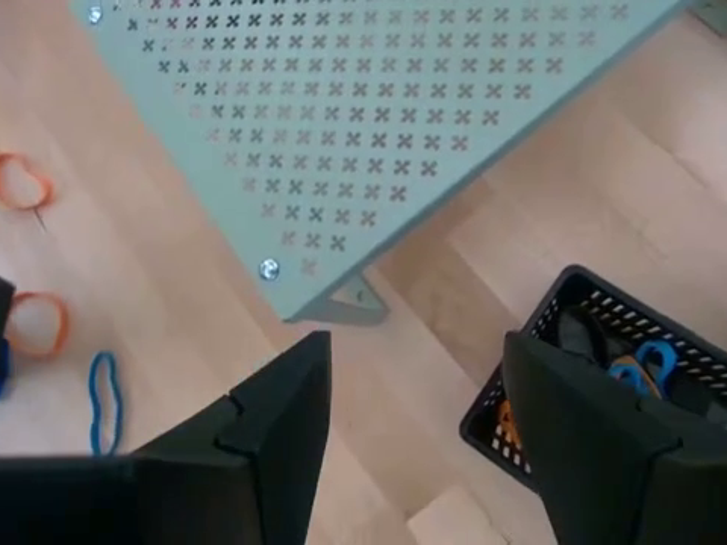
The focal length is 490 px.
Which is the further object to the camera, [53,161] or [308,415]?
[53,161]

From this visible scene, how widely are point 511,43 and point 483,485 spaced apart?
0.253 metres

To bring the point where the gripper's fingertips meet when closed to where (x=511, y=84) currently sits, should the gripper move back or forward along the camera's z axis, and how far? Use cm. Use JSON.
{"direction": "forward", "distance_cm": 8.7}

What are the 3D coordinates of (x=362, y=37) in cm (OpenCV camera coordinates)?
(0.0, -10.4, 21.6)

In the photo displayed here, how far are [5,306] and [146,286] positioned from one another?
0.090 m

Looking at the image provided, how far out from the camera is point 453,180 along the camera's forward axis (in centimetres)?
19.7

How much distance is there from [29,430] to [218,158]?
31.5 centimetres

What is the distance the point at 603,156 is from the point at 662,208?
0.160 ft

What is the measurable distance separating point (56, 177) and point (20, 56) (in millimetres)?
129

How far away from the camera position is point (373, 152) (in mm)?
208

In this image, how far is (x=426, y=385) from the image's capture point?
32.3cm

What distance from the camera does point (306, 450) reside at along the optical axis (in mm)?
83

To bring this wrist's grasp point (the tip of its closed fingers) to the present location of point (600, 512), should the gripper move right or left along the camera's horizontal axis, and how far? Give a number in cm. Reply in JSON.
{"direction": "right", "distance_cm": 2.0}

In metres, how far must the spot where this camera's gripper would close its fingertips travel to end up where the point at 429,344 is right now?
0.222

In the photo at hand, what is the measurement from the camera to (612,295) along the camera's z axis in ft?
0.837

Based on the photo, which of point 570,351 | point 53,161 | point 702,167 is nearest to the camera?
point 570,351

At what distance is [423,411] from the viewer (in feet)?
1.056

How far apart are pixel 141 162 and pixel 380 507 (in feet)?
1.050

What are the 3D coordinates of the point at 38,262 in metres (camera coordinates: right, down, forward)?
(-0.270, -0.008, 0.415)

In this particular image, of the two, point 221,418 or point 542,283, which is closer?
point 221,418

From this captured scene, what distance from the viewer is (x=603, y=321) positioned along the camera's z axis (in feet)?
0.962

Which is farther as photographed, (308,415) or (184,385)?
(184,385)

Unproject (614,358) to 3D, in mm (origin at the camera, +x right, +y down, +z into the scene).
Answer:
(152, 52, 292)

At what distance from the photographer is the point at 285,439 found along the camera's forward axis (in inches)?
2.73

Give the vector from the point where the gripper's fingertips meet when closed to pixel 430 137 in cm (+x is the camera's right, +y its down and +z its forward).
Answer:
(1.4, -7.4, 9.3)

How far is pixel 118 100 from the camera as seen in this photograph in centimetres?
41.7

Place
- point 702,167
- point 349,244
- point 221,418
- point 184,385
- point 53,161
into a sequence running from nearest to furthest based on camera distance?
point 221,418, point 349,244, point 702,167, point 184,385, point 53,161
